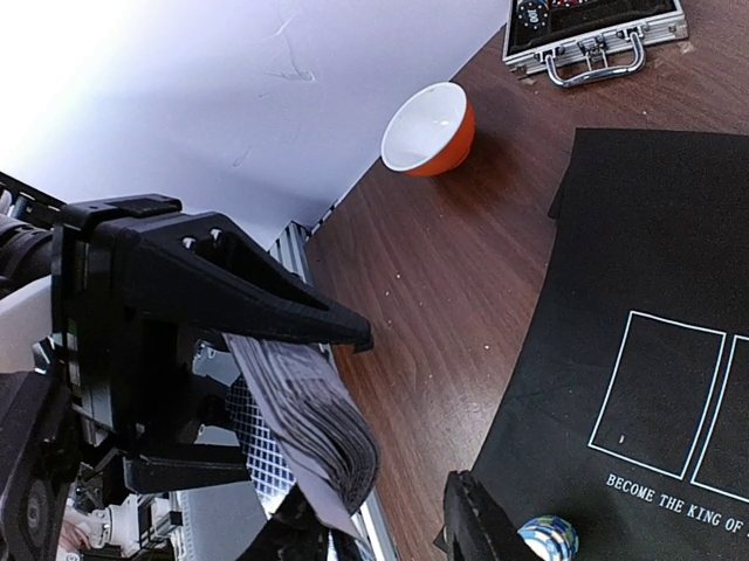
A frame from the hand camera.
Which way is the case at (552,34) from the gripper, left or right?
right
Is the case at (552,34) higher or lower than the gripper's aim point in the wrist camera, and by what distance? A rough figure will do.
19 centimeters up
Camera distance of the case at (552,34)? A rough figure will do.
about 33 centimeters
